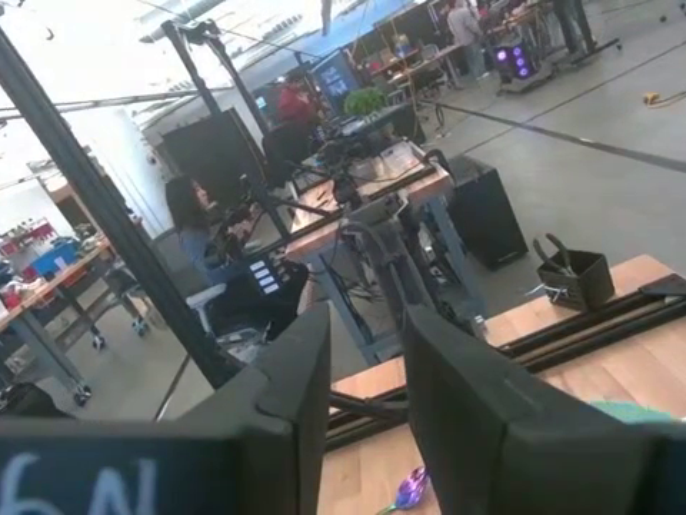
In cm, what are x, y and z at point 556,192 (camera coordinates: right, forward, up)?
(156.2, 343.0, 47.6)

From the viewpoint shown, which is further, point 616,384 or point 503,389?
point 616,384

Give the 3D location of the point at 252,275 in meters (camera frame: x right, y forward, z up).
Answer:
(-0.459, 2.325, -0.090)

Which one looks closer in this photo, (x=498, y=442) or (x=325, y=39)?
(x=498, y=442)

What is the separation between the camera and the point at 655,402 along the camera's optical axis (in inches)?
24.43

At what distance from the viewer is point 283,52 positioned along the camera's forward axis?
4.623 m

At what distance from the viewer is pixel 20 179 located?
424.5 centimetres

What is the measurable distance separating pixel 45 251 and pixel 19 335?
84.4cm

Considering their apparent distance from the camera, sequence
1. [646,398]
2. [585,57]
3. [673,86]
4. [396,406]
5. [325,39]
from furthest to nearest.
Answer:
[585,57] > [325,39] > [673,86] > [396,406] > [646,398]

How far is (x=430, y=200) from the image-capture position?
2038 millimetres

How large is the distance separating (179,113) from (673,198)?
4.093m

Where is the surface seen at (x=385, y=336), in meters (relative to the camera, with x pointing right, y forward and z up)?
(0.226, 2.519, -0.429)

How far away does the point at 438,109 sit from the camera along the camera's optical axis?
226.92 inches

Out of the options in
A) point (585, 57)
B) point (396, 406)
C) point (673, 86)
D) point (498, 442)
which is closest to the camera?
point (498, 442)

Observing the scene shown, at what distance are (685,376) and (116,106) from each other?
4.714 m

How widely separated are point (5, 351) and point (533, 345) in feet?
14.804

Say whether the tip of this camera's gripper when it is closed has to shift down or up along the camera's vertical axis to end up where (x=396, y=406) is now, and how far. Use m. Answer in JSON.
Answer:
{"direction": "down", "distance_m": 0.242}

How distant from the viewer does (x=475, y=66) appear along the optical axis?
18.356 feet

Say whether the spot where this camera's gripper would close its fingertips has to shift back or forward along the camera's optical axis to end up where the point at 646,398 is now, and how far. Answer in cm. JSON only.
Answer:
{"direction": "forward", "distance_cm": 52.4}

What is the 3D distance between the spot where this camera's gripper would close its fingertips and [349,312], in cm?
224.8

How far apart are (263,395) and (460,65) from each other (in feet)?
20.011

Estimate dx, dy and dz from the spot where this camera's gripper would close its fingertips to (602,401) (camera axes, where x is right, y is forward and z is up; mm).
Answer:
(359, 551, -184)

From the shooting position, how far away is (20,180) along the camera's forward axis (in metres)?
4.260

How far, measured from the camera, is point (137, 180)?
4308mm

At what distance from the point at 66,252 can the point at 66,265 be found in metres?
0.138

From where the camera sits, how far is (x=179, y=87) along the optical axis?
14.812 feet

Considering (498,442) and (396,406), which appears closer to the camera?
(498,442)
